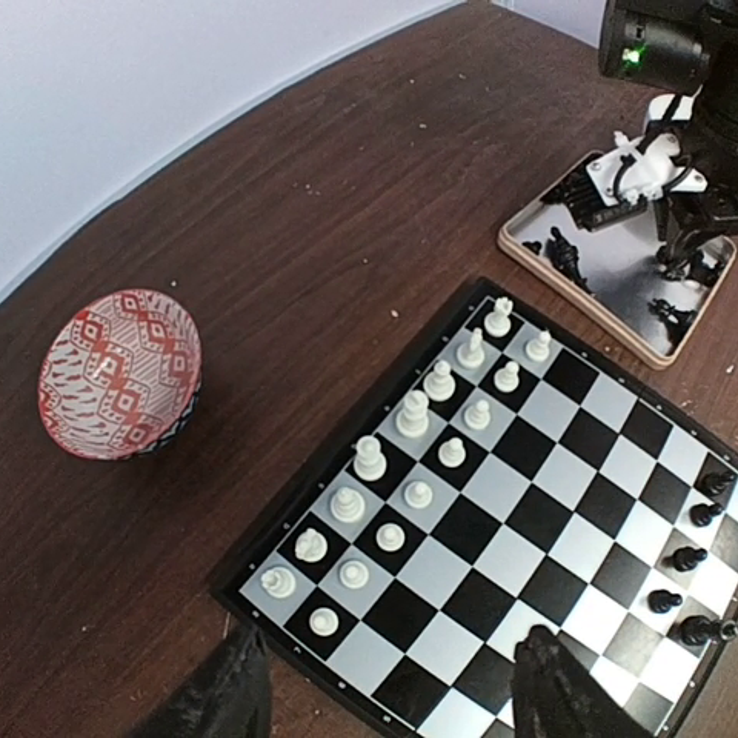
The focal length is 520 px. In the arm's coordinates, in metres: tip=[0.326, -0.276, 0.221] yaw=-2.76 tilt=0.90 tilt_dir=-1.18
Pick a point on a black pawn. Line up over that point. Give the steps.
Black pawn: pixel (664, 600)
Going straight down, the gripper lands at: (393, 638)
Offset right in the image ≈ 0.162 m
Offset up in the image ≈ 0.010 m
Image right, in the arm's axes = (cos(yaw), sin(yaw)) = (cos(-2.76), sin(-2.76)) = (-0.928, -0.372)
Image up, in the arm's axes = (-sin(yaw), cos(yaw)) = (0.372, -0.928)
Move = offset right × image right + offset up × image up = 0.162 × (-0.928, -0.372) + 0.010 × (0.372, -0.928) = (-0.147, -0.070) m
Goal = tip + move = (0.326, -0.276) + (-0.147, -0.070) = (0.179, -0.346) m
Distance to move = √((-0.147)² + (-0.070)²) = 0.163 m
Lined up before the move (within 0.02 m)? 0.163 ≥ 0.02, so no
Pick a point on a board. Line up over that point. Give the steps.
Board: pixel (554, 529)
Going straight down, the gripper lands at: (393, 638)
Offset right in the image ≈ 0.096 m
Offset up in the image ≈ 0.061 m
Image right, in the arm's axes = (cos(yaw), sin(yaw)) = (cos(-2.76), sin(-2.76)) = (-0.928, -0.372)
Image up, in the arm's axes = (-sin(yaw), cos(yaw)) = (0.372, -0.928)
Move = offset right × image right + offset up × image up = 0.096 × (-0.928, -0.372) + 0.061 × (0.372, -0.928) = (-0.066, -0.092) m
Goal = tip + move = (0.326, -0.276) + (-0.066, -0.092) = (0.260, -0.368) m
Distance to move = √((-0.066)² + (-0.092)²) = 0.113 m
Lined up before the move (within 0.02 m)? 0.113 ≥ 0.02, so no
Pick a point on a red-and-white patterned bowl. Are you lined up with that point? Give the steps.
Red-and-white patterned bowl: pixel (120, 372)
Going straight down, the gripper lands at: (393, 638)
Offset right in the image ≈ -0.196 m
Offset up in the image ≈ 0.165 m
Image right, in the arm's axes = (cos(yaw), sin(yaw)) = (cos(-2.76), sin(-2.76)) = (-0.928, -0.372)
Image up, in the arm's axes = (-sin(yaw), cos(yaw)) = (0.372, -0.928)
Move = offset right × image right + offset up × image up = -0.196 × (-0.928, -0.372) + 0.165 × (0.372, -0.928) = (0.243, -0.080) m
Goal = tip + move = (0.326, -0.276) + (0.243, -0.080) = (0.569, -0.356) m
Distance to move = √(0.243² + (-0.080)²) = 0.256 m
Lined up (within 0.02 m)? 0.256 ≥ 0.02, so no
